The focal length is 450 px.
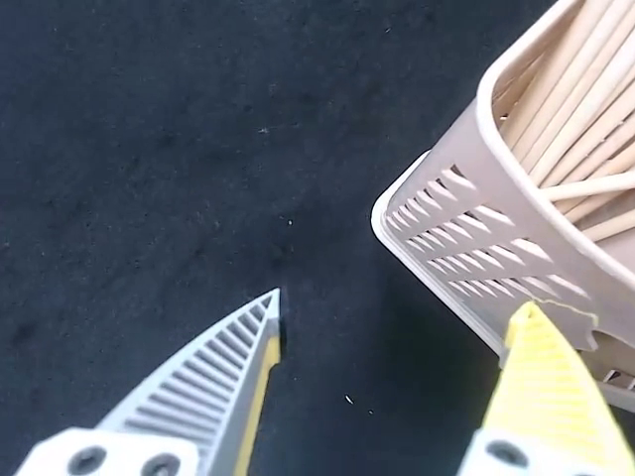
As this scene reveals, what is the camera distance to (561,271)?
0.459ft

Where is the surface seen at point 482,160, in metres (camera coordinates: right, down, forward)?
(0.050, -0.020, 0.128)

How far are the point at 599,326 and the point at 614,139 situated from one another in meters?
0.062

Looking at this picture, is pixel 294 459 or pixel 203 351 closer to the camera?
pixel 203 351

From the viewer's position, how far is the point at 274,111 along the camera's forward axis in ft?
0.914

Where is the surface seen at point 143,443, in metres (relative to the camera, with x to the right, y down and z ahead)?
(-0.027, 0.035, 0.074)

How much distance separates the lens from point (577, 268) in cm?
13.1

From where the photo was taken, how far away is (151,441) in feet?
0.246

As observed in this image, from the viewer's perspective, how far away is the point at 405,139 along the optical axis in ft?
0.921

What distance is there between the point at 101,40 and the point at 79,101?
0.042 meters

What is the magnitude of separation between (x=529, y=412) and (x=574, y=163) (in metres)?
0.108

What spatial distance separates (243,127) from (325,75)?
62mm

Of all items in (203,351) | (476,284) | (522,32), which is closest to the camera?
(203,351)

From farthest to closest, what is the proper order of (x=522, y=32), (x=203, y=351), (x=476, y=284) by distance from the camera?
(x=522, y=32)
(x=476, y=284)
(x=203, y=351)

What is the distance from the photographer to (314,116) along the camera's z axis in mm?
280

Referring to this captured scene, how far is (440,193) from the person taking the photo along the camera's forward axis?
164 mm

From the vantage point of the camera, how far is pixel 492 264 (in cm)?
17.4

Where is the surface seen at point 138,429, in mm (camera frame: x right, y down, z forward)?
(-31, 37, 84)

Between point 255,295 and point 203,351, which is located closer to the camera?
point 203,351

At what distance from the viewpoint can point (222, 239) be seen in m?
0.265

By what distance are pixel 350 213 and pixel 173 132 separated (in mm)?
118

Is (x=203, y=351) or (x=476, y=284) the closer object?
(x=203, y=351)

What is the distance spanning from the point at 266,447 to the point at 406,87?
23.0 cm
